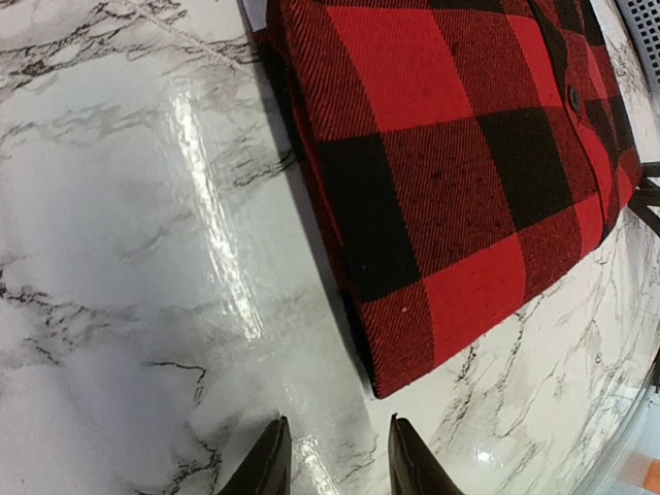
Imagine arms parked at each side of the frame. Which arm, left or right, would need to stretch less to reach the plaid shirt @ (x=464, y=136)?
right
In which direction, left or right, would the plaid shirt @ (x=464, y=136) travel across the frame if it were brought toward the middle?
left
